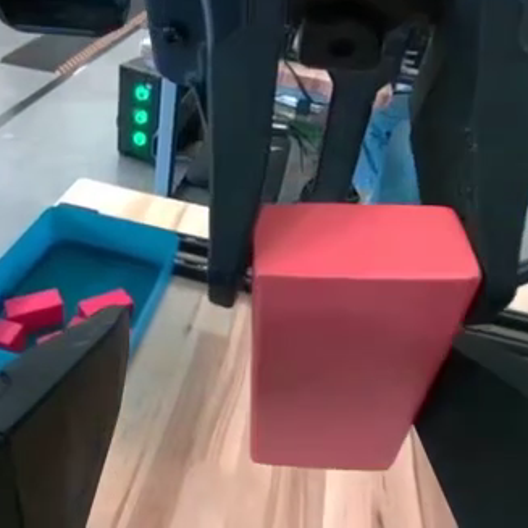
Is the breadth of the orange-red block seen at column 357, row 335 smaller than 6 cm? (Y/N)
Y
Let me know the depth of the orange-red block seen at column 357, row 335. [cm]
8.5
